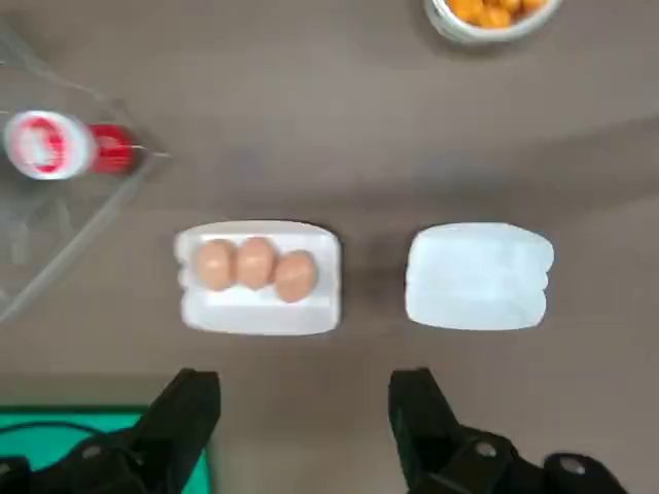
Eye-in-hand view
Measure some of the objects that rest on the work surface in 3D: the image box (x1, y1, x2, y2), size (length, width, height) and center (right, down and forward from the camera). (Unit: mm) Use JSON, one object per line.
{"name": "white rectangular tray", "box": [175, 220, 341, 336], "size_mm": [181, 128, 18], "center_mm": [-80, 35, 450]}

